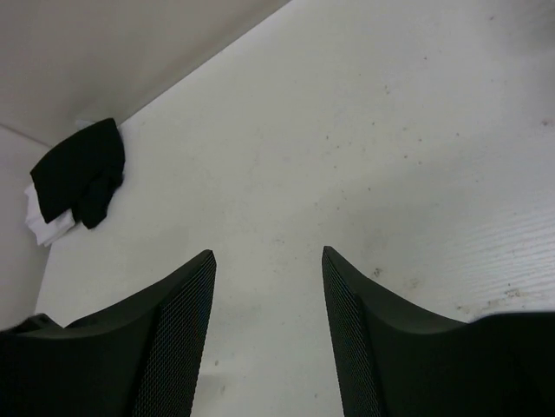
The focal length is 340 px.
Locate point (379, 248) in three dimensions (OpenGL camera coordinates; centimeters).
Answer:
(8.7, -3.2, -29.6)

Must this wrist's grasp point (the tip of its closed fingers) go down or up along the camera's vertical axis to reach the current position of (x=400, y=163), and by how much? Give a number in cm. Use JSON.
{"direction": "up", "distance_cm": 6.3}

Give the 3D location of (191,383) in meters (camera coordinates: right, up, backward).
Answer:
(-0.029, -0.056, -0.111)

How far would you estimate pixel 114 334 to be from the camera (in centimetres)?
6.3

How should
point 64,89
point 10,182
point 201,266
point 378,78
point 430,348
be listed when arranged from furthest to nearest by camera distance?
point 10,182
point 64,89
point 378,78
point 201,266
point 430,348

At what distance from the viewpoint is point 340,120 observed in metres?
0.370

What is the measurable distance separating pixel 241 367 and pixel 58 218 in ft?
1.811

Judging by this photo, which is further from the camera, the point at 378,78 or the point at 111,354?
the point at 378,78

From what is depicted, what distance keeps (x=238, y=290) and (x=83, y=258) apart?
0.407 m

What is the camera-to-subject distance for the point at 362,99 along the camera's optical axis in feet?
1.187

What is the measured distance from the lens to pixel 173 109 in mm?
608

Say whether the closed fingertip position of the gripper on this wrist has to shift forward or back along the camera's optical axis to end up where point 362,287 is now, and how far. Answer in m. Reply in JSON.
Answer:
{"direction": "back", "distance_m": 0.051}

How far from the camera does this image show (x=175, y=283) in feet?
0.341

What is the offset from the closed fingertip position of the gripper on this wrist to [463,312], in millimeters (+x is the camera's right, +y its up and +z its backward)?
(138, -53, -94)

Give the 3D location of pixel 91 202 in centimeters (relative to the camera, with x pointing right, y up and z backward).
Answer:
(-35.2, 1.6, -63.6)

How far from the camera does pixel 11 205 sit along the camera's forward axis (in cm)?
76.5

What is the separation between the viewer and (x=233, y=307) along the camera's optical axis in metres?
0.372

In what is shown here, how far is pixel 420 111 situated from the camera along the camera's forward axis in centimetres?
31.6

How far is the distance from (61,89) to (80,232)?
0.290 meters

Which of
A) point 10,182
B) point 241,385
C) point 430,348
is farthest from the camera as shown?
point 10,182

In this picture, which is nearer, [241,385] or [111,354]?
[111,354]

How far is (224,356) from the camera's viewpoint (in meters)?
0.358

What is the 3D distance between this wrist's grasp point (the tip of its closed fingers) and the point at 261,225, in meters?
0.239

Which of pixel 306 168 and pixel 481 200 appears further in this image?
pixel 306 168

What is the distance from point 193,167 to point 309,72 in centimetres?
21.3

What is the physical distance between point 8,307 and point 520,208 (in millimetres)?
897

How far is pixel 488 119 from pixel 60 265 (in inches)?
29.90
